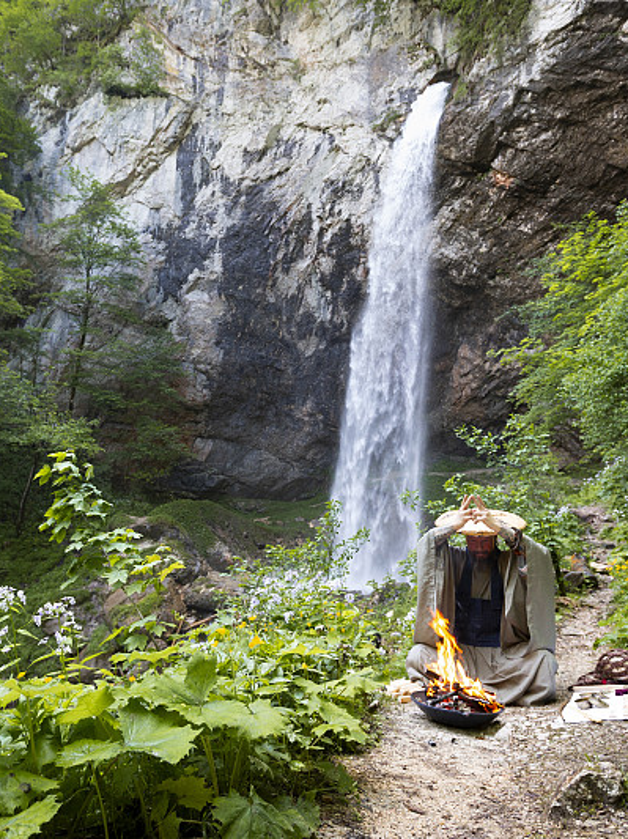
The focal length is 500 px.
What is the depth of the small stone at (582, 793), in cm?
176.0
